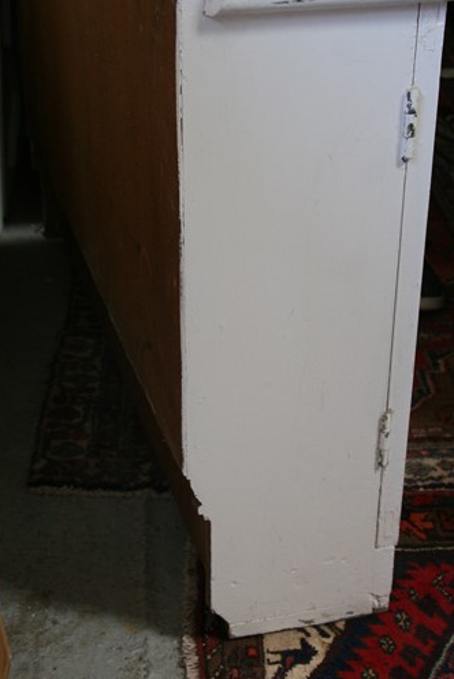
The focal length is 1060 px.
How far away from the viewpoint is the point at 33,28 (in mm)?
2153

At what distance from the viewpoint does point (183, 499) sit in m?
1.43

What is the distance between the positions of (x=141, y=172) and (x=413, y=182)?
32cm

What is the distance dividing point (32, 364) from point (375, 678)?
0.98m

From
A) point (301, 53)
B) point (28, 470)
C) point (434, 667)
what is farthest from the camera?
point (28, 470)

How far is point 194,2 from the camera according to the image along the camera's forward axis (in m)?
0.99

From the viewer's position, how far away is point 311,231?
44.7 inches

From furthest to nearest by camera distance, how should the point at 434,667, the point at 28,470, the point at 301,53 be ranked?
the point at 28,470 > the point at 434,667 > the point at 301,53

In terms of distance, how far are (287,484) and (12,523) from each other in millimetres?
495

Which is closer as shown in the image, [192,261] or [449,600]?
[192,261]

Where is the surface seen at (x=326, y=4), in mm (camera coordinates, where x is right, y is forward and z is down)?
(94, 1018, -319)

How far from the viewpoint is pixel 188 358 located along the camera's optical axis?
1.15 metres

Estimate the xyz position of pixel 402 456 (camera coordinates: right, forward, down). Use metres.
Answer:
(0.21, 1.29, 0.14)

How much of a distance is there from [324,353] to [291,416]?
0.27 ft

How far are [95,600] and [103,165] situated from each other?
0.61 m

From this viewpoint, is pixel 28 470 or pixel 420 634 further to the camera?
pixel 28 470

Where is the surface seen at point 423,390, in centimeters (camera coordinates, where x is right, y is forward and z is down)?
(36, 196, 9)

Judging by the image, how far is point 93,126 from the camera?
157 cm

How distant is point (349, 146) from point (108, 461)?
79 centimetres

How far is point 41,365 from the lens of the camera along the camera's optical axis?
78.5 inches

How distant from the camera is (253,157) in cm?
107

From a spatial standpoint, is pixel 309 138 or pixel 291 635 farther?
pixel 291 635

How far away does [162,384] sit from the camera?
1311 mm
